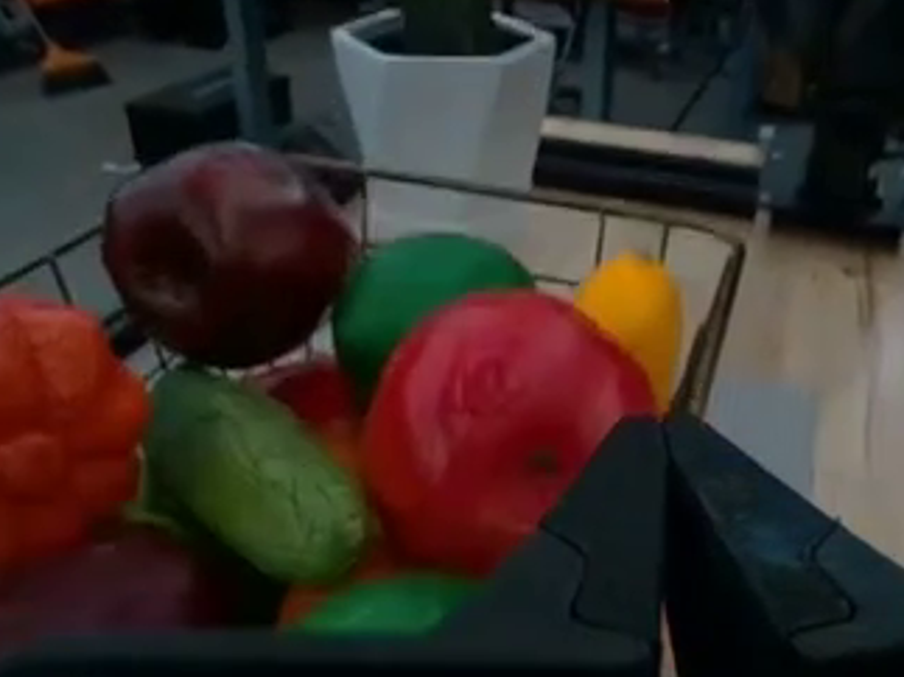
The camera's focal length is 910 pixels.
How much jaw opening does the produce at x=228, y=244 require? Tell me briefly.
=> roughly 2.9 inches
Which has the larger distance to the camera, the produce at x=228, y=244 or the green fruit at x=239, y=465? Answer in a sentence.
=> The produce sits farther back.
